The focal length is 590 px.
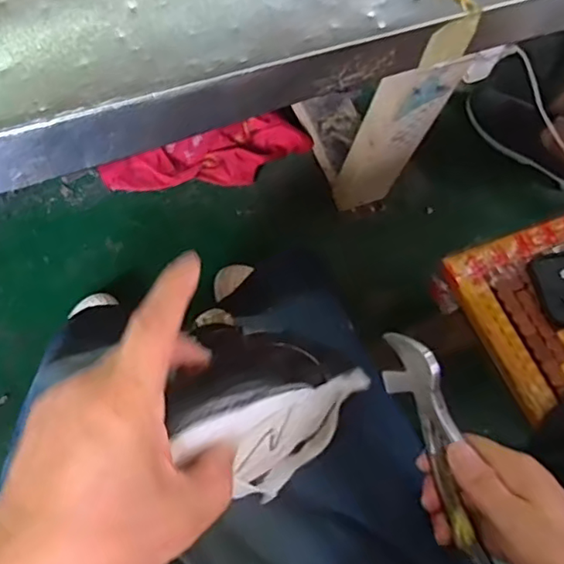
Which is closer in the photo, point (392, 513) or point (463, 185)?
point (392, 513)

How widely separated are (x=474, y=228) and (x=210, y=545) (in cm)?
96.3

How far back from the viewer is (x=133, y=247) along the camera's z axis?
46.13 inches

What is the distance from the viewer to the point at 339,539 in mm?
488

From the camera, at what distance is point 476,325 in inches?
26.81

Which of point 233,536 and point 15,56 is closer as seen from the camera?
point 15,56

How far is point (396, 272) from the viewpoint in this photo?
48.39 inches

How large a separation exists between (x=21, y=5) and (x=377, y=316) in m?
0.90

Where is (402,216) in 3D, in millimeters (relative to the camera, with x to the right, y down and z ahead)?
(242, -139, 1254)

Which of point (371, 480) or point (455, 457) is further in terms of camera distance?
point (371, 480)

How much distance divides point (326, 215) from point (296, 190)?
7.9 centimetres

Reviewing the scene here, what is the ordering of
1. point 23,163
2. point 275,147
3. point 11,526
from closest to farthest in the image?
point 11,526 < point 23,163 < point 275,147

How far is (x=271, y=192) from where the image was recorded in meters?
1.20

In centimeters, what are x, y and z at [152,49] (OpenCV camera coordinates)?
(-10.4, -18.6, 44.8)

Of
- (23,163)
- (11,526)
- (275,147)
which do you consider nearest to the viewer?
(11,526)

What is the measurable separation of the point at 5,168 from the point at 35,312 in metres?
0.66

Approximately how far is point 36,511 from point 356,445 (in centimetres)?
31.2

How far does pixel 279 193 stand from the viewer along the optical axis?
1199 mm

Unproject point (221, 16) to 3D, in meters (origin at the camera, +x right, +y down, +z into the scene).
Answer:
(-0.049, -0.216, 0.462)

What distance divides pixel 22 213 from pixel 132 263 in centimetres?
24.6

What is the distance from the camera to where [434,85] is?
0.84m

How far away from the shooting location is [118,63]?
441 mm

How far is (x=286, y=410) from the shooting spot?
36.8 cm
